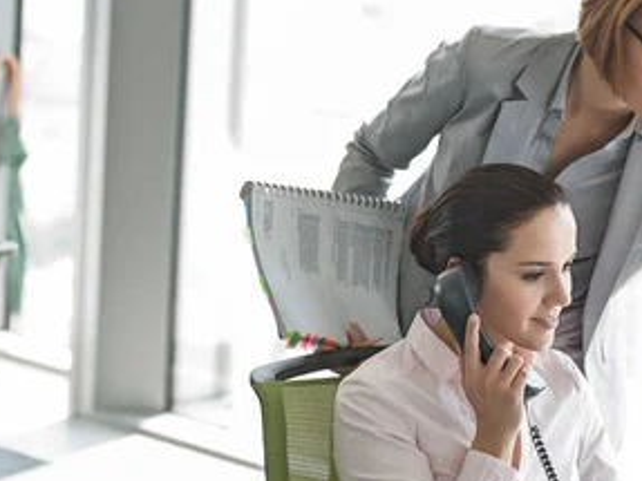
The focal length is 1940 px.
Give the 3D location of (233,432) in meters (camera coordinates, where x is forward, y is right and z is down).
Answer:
(5.56, -0.25, 0.55)

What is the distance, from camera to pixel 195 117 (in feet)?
18.3

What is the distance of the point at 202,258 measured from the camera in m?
5.63

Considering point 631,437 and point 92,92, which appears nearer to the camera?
point 631,437

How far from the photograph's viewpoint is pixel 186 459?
5409mm

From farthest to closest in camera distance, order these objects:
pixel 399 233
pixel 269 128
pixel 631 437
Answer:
pixel 269 128 > pixel 631 437 > pixel 399 233

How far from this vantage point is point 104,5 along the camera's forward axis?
18.2ft

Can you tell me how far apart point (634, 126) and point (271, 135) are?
8.70ft

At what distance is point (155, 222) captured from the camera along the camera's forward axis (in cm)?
562

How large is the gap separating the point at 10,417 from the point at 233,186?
945 mm

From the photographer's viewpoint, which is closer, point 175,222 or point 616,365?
point 616,365

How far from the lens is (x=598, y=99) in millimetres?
2895

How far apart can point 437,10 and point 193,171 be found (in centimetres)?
101

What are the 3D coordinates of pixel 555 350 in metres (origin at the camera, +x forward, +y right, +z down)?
(2.77, 0.34, 0.16)

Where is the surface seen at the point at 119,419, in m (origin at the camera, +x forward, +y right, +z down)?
(5.67, -0.59, 0.52)

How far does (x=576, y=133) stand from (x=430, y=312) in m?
0.57

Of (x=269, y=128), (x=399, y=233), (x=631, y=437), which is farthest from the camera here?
(x=269, y=128)

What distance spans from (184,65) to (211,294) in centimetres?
66

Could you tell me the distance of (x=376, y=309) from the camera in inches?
114

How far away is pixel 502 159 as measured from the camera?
9.64ft

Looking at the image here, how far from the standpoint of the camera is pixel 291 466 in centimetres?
252

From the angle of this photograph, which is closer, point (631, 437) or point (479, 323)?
point (479, 323)

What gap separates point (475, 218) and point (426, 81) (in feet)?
1.99
